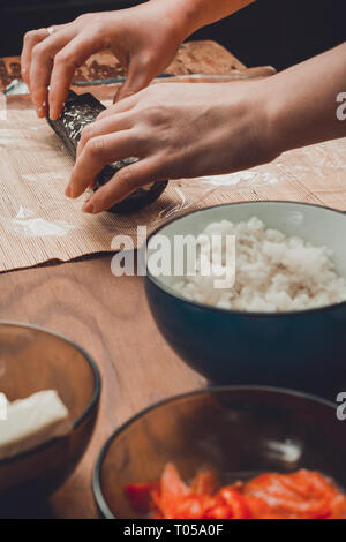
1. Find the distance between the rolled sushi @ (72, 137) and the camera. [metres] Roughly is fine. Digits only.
0.82
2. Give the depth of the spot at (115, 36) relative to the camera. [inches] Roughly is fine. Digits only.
34
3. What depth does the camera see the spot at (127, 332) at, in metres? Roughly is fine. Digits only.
0.63
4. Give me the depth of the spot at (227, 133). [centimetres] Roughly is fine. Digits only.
67
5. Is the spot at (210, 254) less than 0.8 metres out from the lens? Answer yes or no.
Yes.
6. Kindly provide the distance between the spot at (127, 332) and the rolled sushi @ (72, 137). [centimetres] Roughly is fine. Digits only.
25
